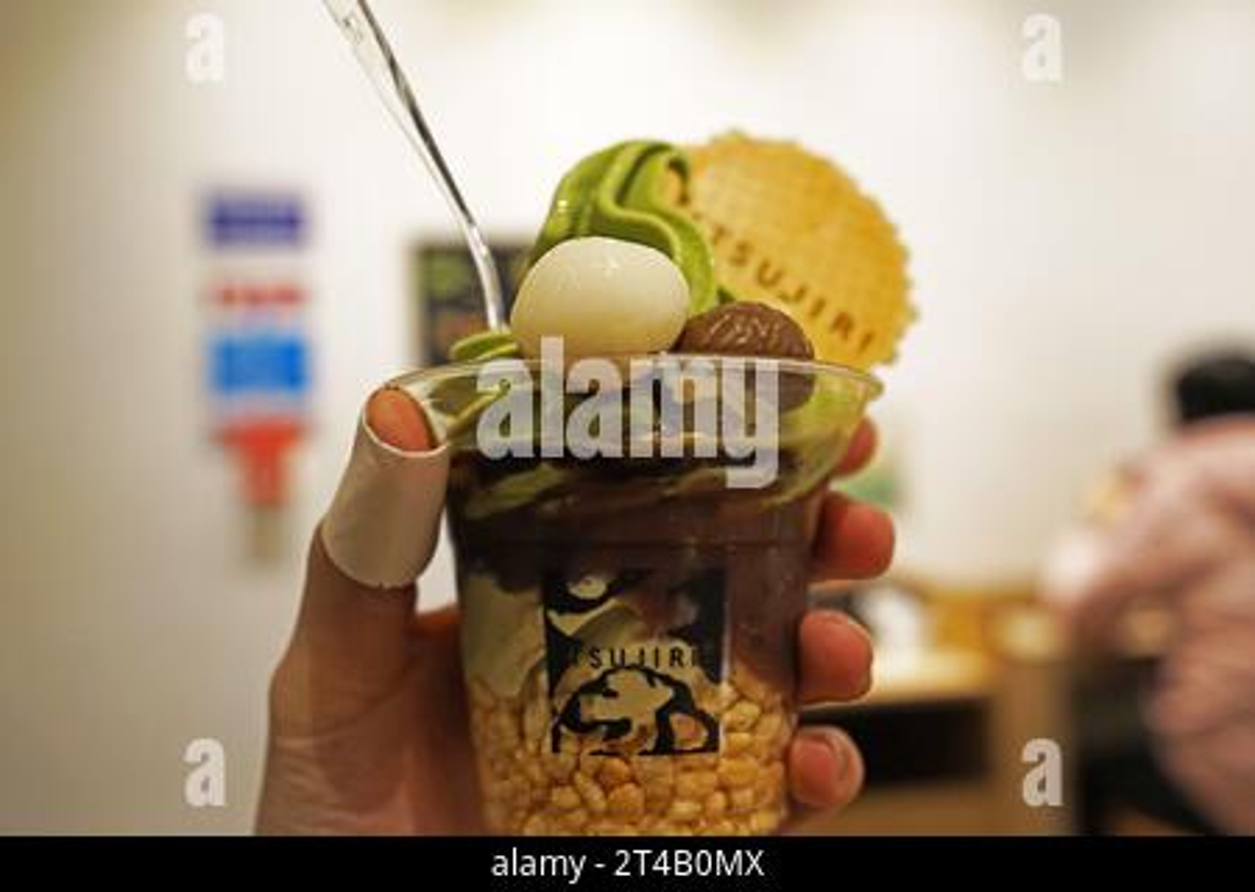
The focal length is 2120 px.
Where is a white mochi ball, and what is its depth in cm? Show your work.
Location: (601, 299)
Edge pixels: (514, 305), (687, 296)
Apparent size = √((687 - 514)² + (305 - 296)²) = 173 px
Physical size ≈ 3.2 cm
Depth = focal length · physical size / apparent size = 2120 · 3.2 / 173 = 39.2 cm
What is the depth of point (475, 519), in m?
0.422
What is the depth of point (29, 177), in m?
0.498
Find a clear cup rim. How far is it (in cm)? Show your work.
Location: (536, 366)
Edge pixels: (391, 383), (877, 377)
Apparent size = √((877 - 391)² + (383 - 377)²) = 486 px
Physical size ≈ 9.5 cm
Depth = focal length · physical size / apparent size = 2120 · 9.5 / 486 = 41.4 cm
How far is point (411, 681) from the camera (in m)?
0.464
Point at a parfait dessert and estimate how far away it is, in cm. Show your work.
Location: (659, 483)
Edge pixels: (581, 829), (732, 137)
Apparent size = √((732 - 581)² + (829 - 137)²) = 708 px
Physical size ≈ 13.7 cm
Depth = focal length · physical size / apparent size = 2120 · 13.7 / 708 = 41.0 cm
